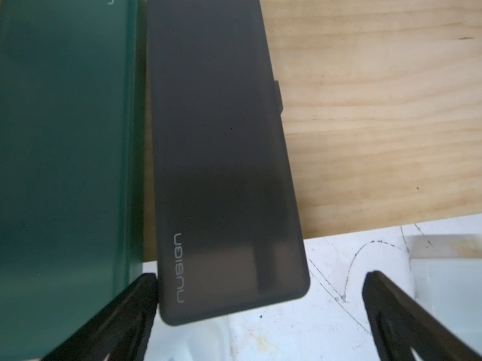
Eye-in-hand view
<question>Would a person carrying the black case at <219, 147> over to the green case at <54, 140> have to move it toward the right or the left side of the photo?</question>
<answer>left</answer>
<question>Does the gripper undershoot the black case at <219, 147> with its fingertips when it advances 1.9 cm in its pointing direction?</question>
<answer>Yes</answer>
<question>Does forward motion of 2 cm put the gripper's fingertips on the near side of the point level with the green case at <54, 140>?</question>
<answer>Yes</answer>
